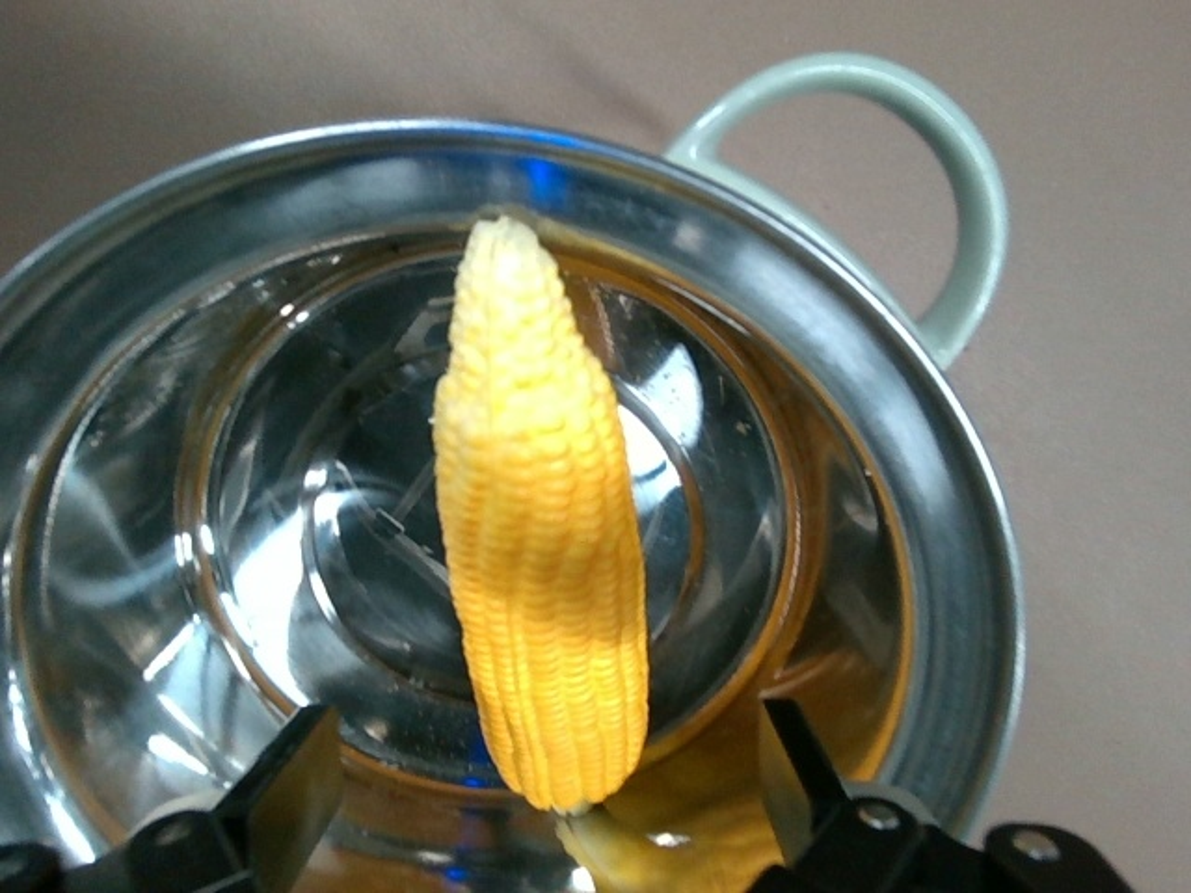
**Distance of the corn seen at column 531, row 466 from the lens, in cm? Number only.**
15.5

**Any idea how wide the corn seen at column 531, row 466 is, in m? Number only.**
0.045

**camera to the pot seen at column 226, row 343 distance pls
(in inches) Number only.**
7.6

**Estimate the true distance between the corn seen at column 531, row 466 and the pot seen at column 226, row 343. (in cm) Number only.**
10.0

